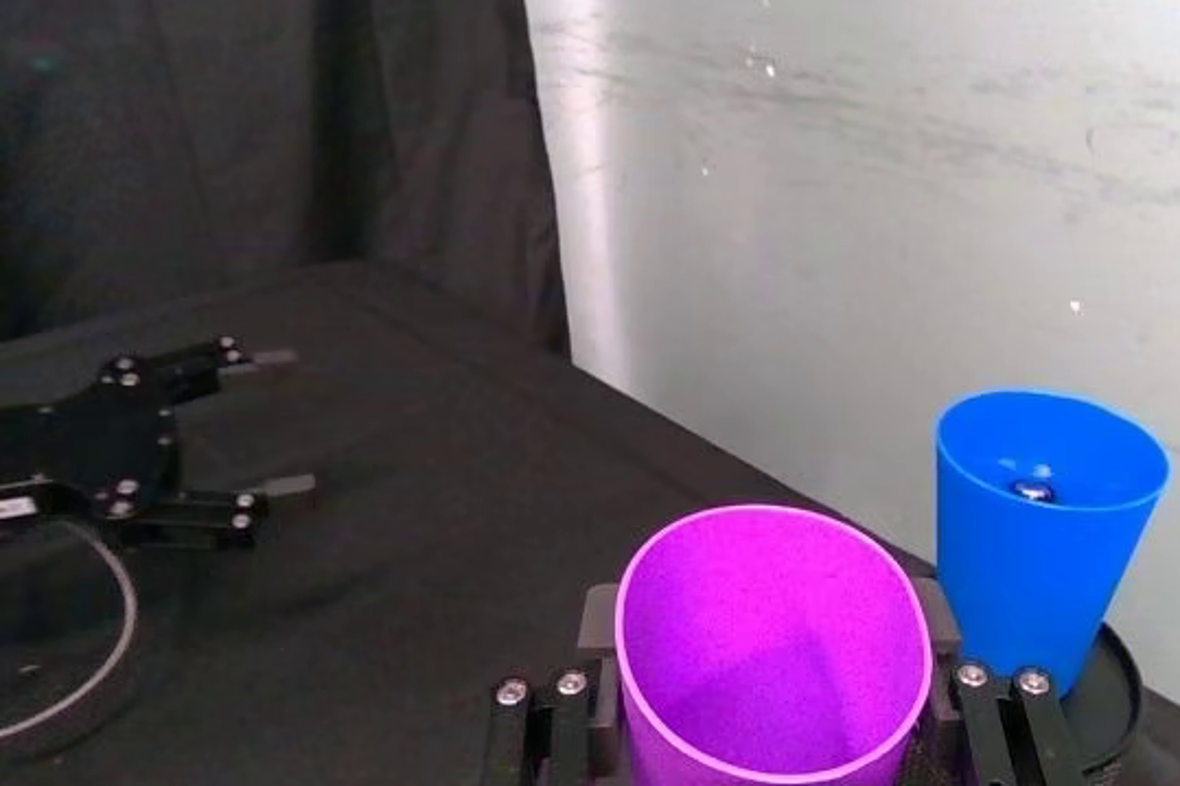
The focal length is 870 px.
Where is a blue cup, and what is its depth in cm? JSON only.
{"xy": [1054, 480], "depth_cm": 27.9}
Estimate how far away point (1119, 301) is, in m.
0.639
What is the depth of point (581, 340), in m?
1.184
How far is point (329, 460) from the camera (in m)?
0.543
